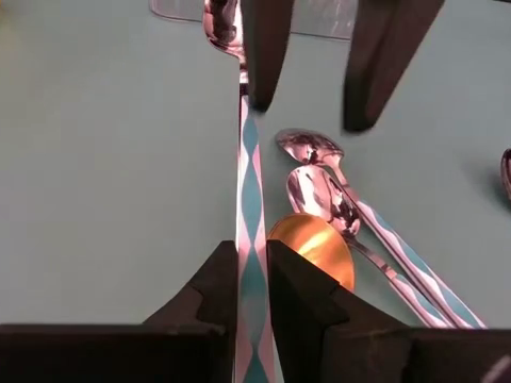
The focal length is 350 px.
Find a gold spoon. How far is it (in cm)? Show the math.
Location: (302, 230)
Edges: (282, 219), (354, 266)
Span in the image = √((354 − 282)² + (266 − 219)²) = 86 px
True span ≈ 4.2 cm
Depth = focal length × true span ÷ span in the image = 350 × 4.2 ÷ 86 = 17.1 cm
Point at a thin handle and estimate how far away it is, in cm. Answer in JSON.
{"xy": [428, 281], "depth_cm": 17.8}
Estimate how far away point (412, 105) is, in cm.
28.6
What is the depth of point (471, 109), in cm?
29.0
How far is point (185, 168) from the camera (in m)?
0.218
